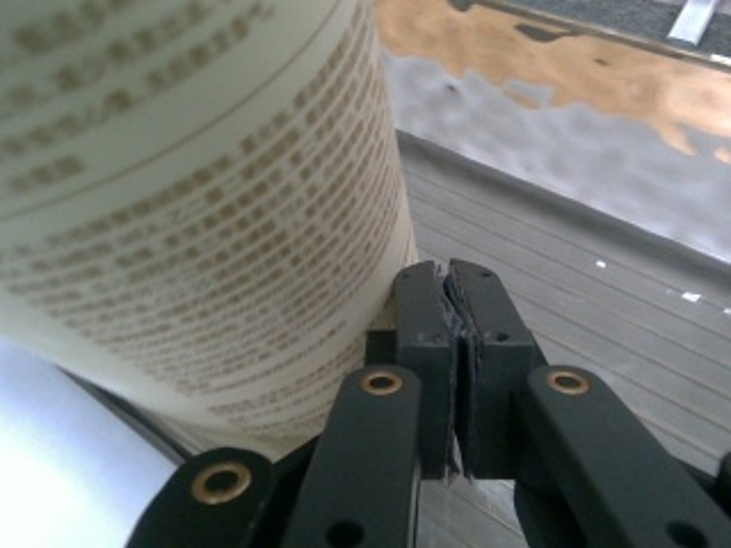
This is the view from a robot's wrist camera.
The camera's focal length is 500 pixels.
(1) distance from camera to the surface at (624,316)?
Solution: Approximately 172 mm.
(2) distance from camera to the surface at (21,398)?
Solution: Approximately 197 mm.
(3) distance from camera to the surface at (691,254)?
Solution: Approximately 177 mm.
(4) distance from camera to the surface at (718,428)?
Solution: Approximately 149 mm.
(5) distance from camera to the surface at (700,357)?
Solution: Approximately 160 mm.
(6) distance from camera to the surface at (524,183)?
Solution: Approximately 206 mm.
